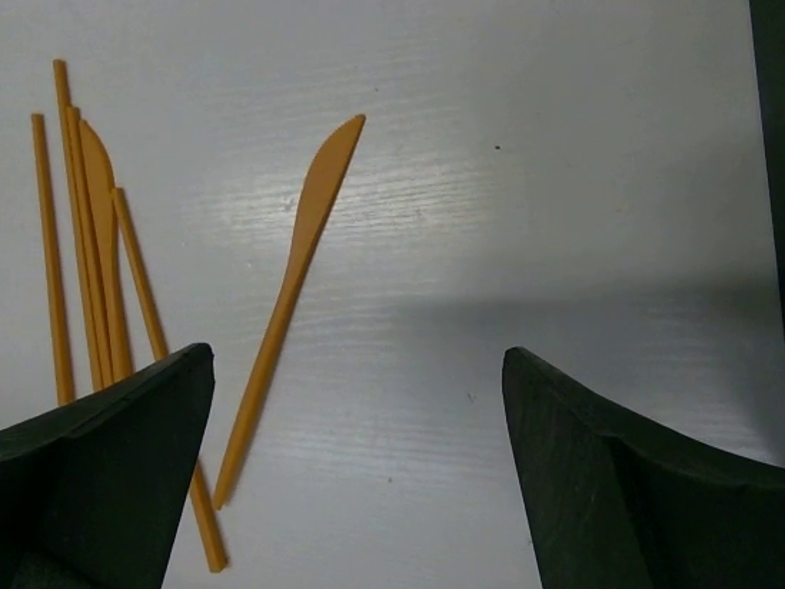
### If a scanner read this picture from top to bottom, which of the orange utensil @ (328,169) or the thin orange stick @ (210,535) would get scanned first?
The orange utensil

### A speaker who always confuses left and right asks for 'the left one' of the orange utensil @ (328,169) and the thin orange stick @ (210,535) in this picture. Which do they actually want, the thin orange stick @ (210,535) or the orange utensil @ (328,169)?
The orange utensil

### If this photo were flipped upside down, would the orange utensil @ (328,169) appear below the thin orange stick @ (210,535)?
Yes

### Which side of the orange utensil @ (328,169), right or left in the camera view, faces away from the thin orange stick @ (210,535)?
Right

